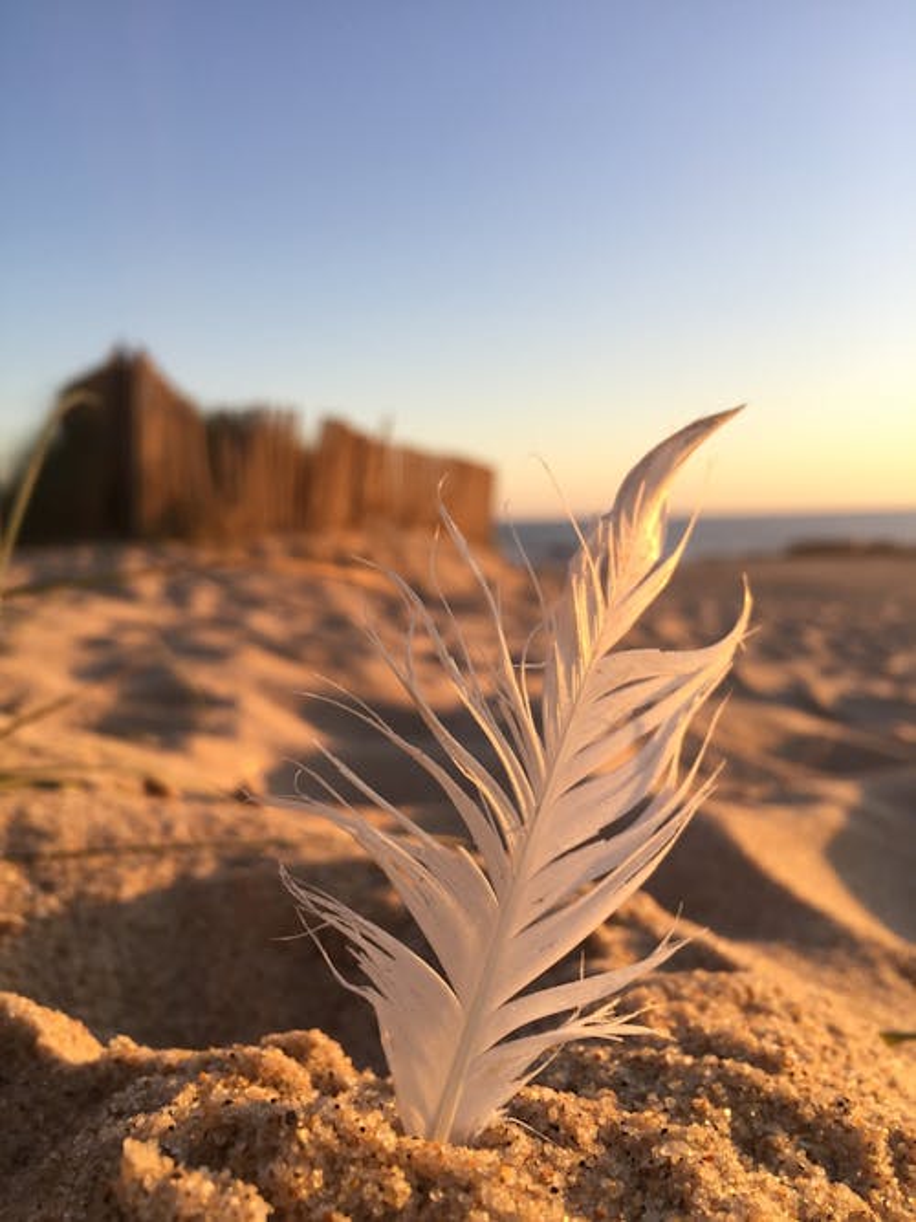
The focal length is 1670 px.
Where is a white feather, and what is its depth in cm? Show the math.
Location: (528, 825)
Endpoints: (413, 1133), (693, 424)
Size in the image = sqrt((693 - 413)^2 + (1133 - 424)^2) = 762 px
True size ≈ 10.5 cm
Depth = focal length * true size / size in the image = 1670 * 10.5 / 762 = 23.0 cm
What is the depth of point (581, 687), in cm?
23.1
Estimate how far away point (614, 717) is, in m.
0.233
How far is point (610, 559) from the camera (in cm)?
23.4
